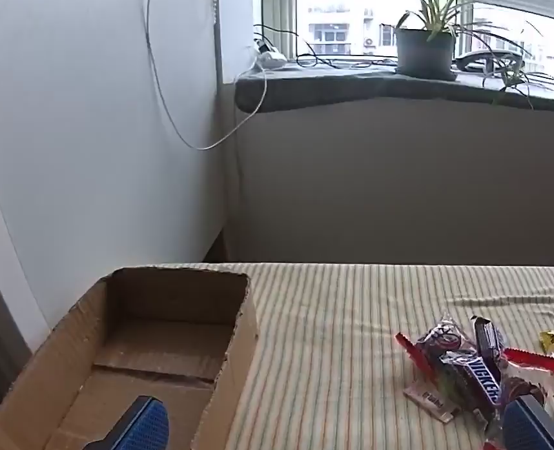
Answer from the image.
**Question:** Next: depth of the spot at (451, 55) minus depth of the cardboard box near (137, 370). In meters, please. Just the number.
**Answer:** 0.450

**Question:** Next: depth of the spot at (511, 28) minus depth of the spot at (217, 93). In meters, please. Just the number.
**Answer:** 0.437

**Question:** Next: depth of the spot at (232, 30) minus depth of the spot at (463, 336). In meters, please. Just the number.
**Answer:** 0.551

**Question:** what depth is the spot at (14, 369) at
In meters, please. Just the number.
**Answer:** 0.330

